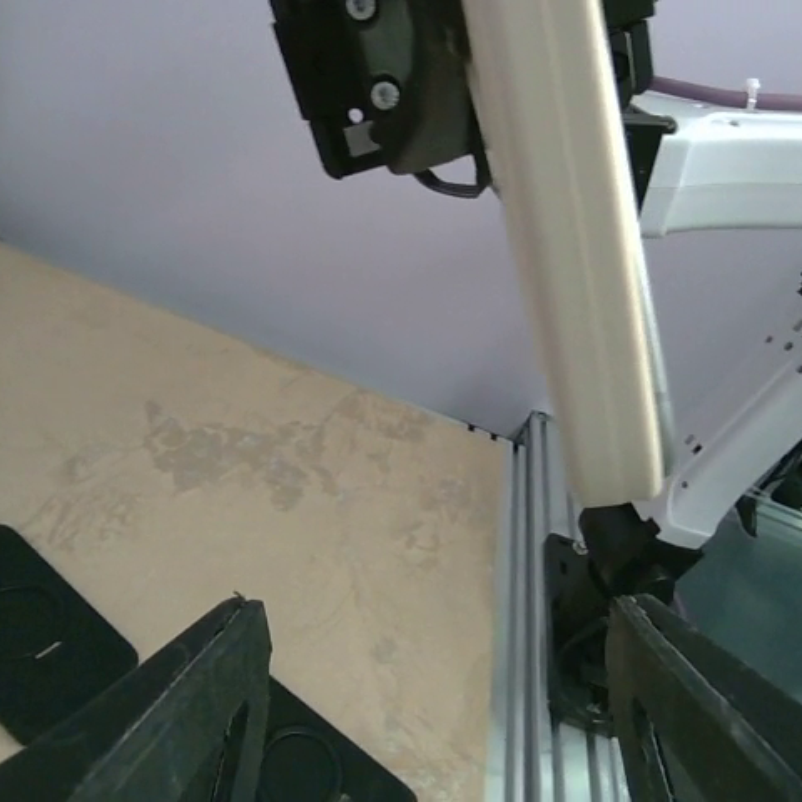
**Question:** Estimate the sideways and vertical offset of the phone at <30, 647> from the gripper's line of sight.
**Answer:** 24.3 cm left and 22.9 cm down

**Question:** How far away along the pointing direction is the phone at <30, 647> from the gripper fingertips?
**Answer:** Roughly 21.4 cm

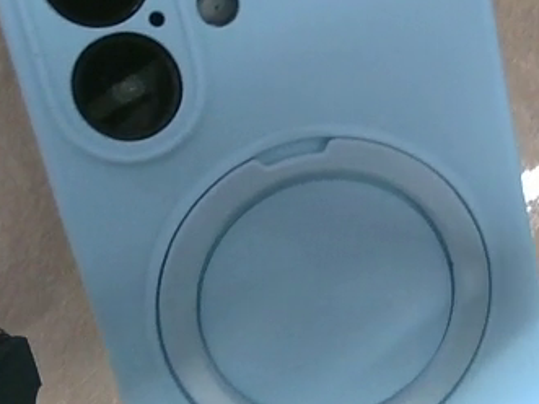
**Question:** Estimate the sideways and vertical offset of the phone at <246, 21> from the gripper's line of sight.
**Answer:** 1.2 cm left and 4.6 cm up

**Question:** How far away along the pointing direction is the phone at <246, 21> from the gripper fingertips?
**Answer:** Roughly 2.4 cm

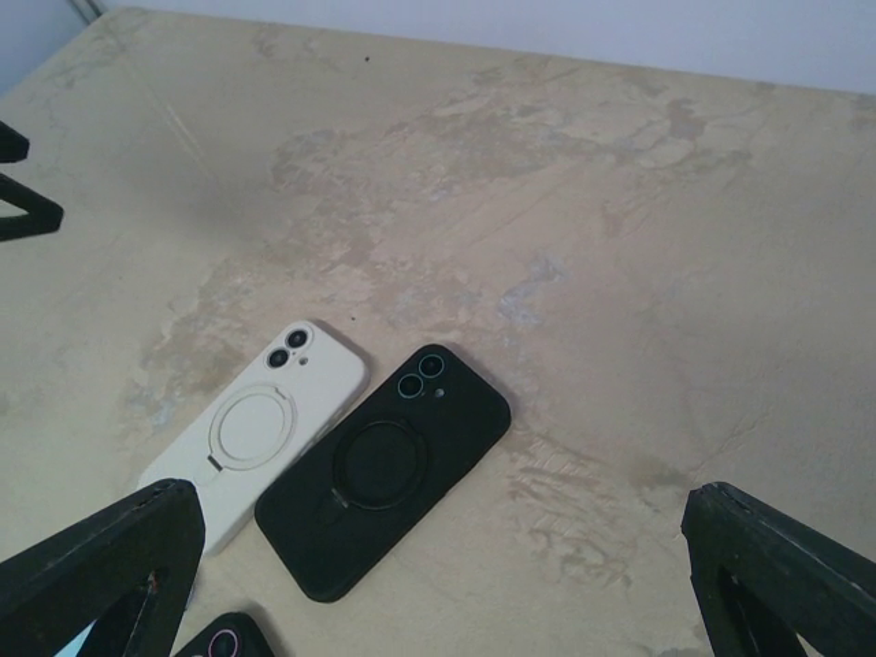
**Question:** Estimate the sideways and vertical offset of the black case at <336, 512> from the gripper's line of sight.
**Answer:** 5.9 cm left and 15.1 cm down

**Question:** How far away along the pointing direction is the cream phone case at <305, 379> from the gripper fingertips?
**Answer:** Roughly 22.2 cm

